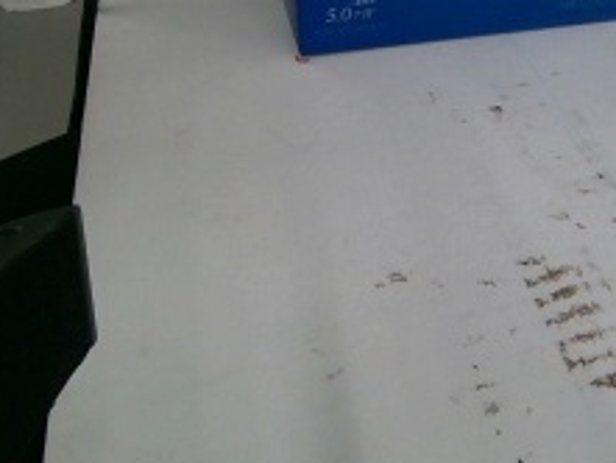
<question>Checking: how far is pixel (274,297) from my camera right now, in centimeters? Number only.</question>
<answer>29.7</answer>
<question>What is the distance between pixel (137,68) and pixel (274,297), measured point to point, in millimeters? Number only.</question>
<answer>215</answer>
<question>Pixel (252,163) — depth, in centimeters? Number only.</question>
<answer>35.4</answer>
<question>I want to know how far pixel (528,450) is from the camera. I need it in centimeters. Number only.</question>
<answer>24.6</answer>
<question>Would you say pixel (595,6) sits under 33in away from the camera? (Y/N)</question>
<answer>Y</answer>
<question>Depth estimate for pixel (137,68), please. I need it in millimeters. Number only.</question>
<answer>418</answer>
